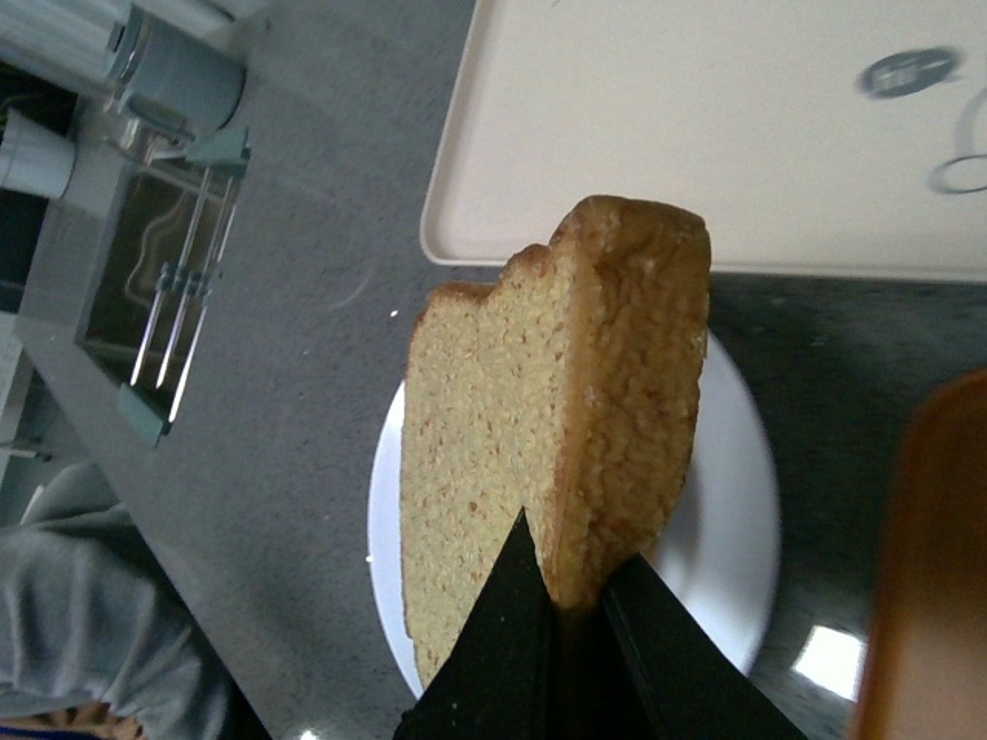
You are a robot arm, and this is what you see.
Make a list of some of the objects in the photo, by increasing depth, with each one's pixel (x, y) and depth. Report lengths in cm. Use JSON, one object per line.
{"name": "brown tray", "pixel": [926, 672], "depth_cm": 19.0}
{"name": "white plate", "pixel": [717, 552], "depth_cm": 22.2}
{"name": "white tray", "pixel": [833, 139], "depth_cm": 24.1}

